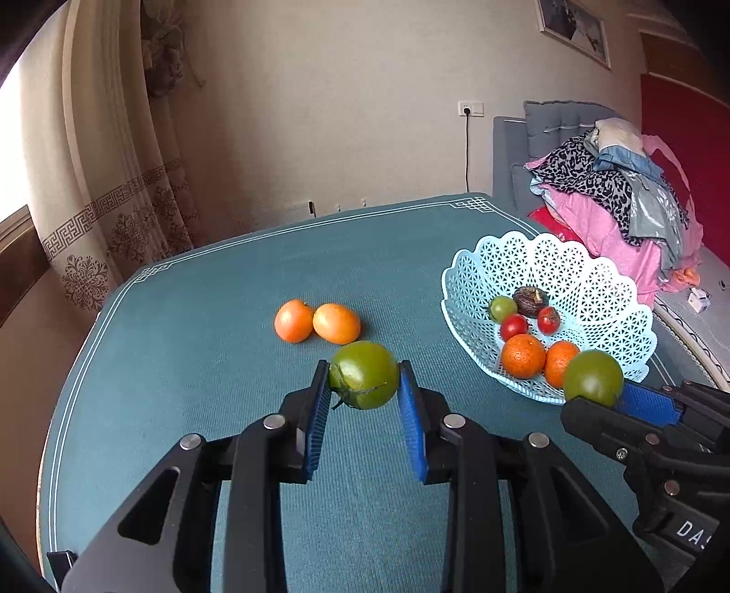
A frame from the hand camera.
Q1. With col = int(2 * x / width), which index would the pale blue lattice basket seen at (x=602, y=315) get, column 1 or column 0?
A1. column 1

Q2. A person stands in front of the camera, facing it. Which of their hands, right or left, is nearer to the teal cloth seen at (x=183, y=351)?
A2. right

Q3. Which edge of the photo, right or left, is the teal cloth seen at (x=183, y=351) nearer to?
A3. left

